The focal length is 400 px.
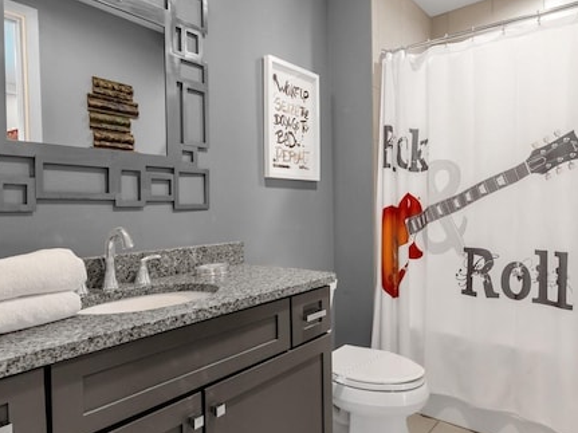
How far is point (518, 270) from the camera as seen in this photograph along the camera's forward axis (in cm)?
174

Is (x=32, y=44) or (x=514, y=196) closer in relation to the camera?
(x=32, y=44)

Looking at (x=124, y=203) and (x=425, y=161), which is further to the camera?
(x=425, y=161)

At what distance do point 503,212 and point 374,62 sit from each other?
106 centimetres

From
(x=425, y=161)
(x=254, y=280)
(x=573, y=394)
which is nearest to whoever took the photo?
(x=254, y=280)

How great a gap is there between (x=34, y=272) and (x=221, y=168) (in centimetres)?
96

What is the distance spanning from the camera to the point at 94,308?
120 centimetres

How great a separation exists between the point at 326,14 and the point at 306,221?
1.25 metres

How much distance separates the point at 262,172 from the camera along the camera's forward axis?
6.32 feet

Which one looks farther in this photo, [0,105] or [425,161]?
[425,161]

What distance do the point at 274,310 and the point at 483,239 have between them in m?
1.18

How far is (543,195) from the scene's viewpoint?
1.67 meters

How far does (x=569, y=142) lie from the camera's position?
1.60 meters

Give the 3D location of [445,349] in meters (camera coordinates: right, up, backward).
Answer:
(0.80, -0.68, -1.96)

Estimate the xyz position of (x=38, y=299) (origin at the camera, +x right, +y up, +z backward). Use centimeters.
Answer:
(-52, -17, -88)

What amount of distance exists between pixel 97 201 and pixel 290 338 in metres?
0.78

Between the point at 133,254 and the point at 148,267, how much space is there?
0.08 m

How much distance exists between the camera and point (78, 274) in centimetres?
96

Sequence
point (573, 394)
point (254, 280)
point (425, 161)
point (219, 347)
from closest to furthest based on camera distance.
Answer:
1. point (219, 347)
2. point (254, 280)
3. point (573, 394)
4. point (425, 161)

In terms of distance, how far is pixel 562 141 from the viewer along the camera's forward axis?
1.62 meters

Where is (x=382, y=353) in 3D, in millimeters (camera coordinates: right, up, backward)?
(455, -653, -1866)

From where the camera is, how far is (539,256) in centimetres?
168

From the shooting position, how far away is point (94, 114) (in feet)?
4.47
